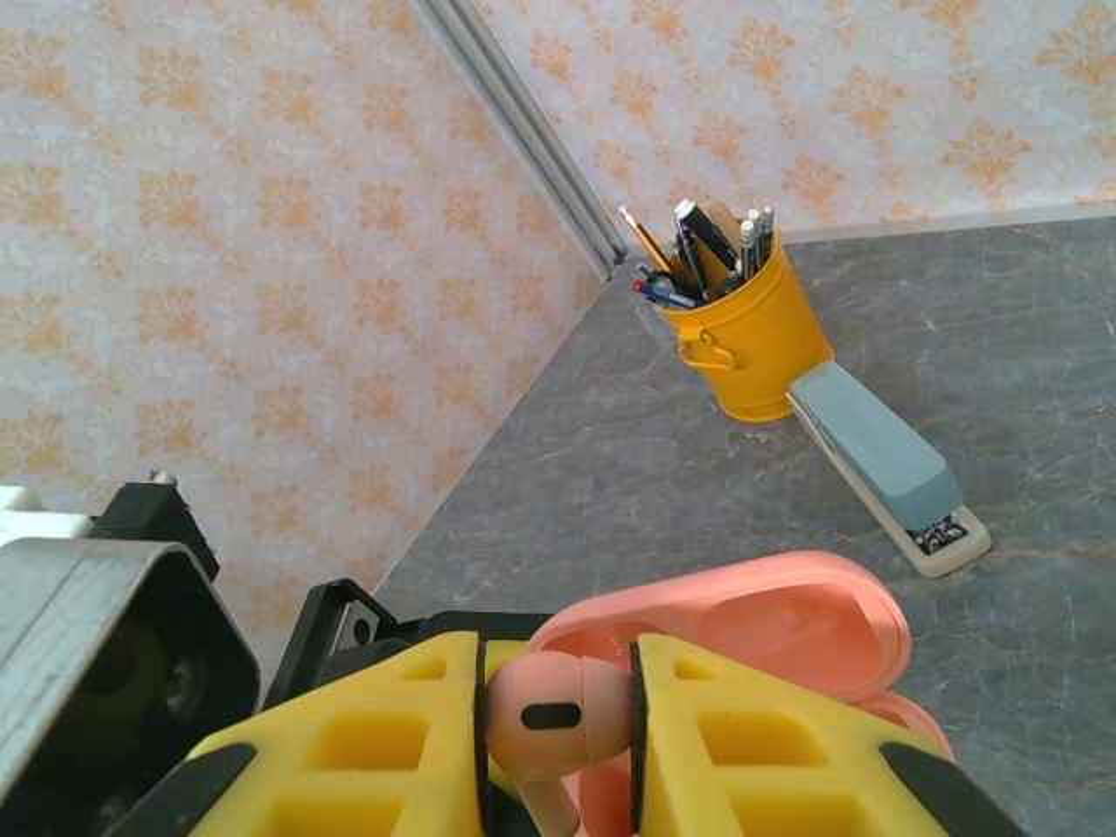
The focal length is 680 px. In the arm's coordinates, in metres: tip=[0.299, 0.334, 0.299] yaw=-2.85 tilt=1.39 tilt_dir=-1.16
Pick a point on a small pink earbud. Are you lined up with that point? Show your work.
Small pink earbud: at (553, 698)
Spot straight below the gripper: (567, 669)
Offset right in the picture ≈ 0.003 m
Offset up in the picture ≈ -0.008 m
Picture right, in the arm's axes = (cos(yaw), sin(yaw)) = (cos(-2.85), sin(-2.85)) = (-0.958, -0.287)
Picture up, in the arm's axes = (-sin(yaw), cos(yaw)) = (0.287, -0.958)
Move = offset right · picture right + offset up · picture up = 0.003 · (-0.958, -0.287) + (-0.008) · (0.287, -0.958) = (-0.005, 0.007) m
New position = tip + move = (0.299, 0.334) + (-0.005, 0.007) = (0.294, 0.341) m
Distance to move = √((-0.005)² + 0.007²) = 0.009 m
Lined up (within 0.02 m)? 0.009 < 0.02, so yes
